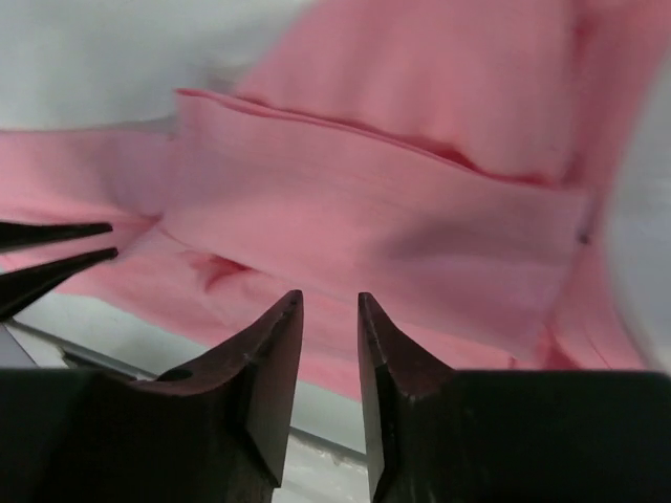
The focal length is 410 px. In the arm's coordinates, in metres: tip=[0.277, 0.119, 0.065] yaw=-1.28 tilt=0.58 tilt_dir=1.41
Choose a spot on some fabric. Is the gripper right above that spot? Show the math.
Fabric: pixel (417, 152)
Going straight down, the gripper lands at: (366, 259)
Error right in the picture ≈ 0.015 m
Error up in the picture ≈ 0.048 m
Picture right, in the arm's axes = (cos(yaw), sin(yaw)) = (cos(-1.28), sin(-1.28)) = (0.287, -0.958)
Picture up, in the arm's axes = (-sin(yaw), cos(yaw)) = (0.958, 0.287)
Move = error right × picture right + error up × picture up = 0.015 × (0.287, -0.958) + 0.048 × (0.958, 0.287) = (0.050, -0.001) m
Target = tip + move = (0.277, 0.119) + (0.050, -0.001) = (0.327, 0.118) m
Length of the move = √(0.050² + (-0.001)²) = 0.050 m
Lined up (within 0.02 m)? 0.050 ≥ 0.02, so no
